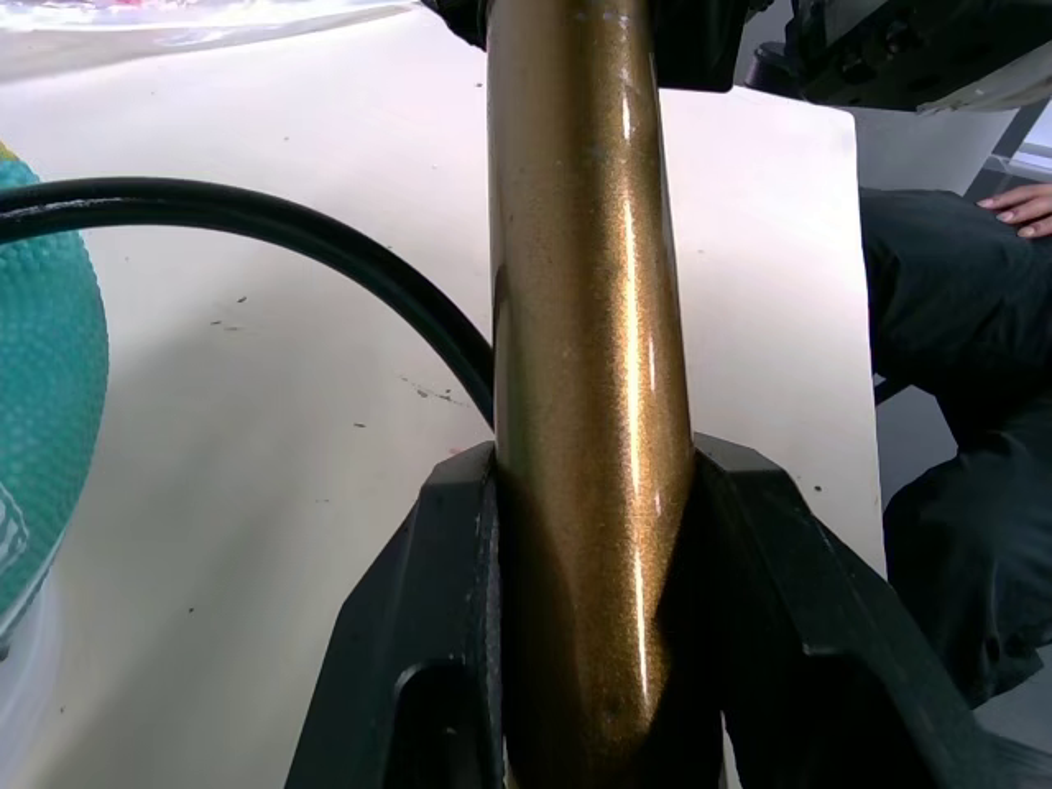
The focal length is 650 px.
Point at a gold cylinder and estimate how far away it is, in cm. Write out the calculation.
Position in the image: (594, 426)
Edges: (497, 395), (684, 390)
Apparent span = √((684 - 497)² + (395 - 390)²) = 187 px
Physical span ≈ 2.3 cm
Depth = focal length · physical span / apparent span = 650 · 2.3 / 187 = 8.0 cm
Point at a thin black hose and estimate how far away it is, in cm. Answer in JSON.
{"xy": [56, 206], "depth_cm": 9.6}
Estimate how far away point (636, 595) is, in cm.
6.8
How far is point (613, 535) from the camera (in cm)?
6.9
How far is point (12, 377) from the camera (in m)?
0.111
